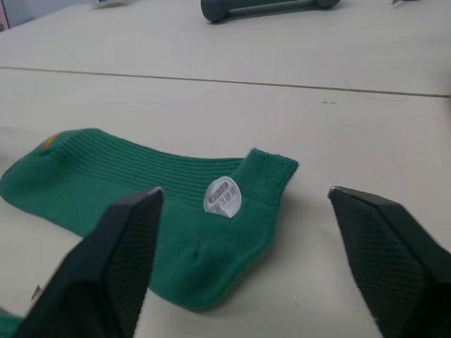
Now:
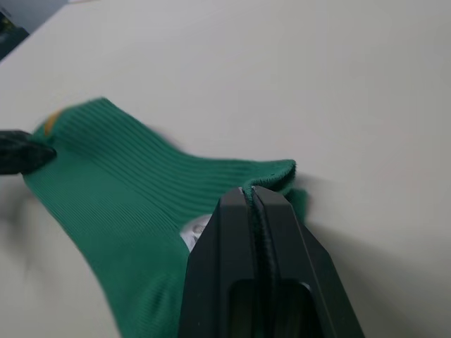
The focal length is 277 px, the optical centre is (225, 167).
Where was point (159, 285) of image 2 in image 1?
on the gripper
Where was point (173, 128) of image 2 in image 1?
out of view
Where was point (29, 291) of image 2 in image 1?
out of view
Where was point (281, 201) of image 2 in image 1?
on the gripper
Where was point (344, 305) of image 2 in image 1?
on the gripper
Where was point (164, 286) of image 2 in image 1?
on the gripper
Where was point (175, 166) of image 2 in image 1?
moved
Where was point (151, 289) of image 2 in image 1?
on the gripper
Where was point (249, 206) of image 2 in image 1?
on the gripper
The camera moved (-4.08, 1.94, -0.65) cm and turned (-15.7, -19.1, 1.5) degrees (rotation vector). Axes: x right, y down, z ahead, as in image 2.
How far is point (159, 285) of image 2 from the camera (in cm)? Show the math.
Match in image 1: it moves with the camera, so can't triangulate
Estimated depth ≈ 10.5 cm
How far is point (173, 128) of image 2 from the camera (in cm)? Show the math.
Match in image 1: out of view, so can't triangulate
Estimated depth ≈ 18.9 cm
